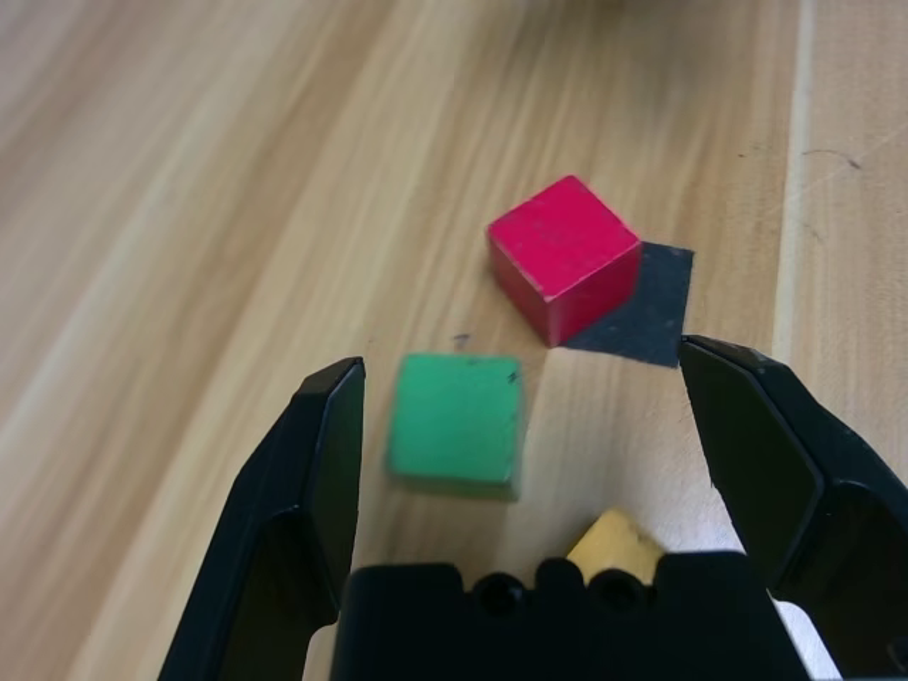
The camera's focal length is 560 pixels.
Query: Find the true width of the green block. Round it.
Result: About 4 cm, judging by the image.
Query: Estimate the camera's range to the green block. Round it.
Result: Its depth is about 18 cm.
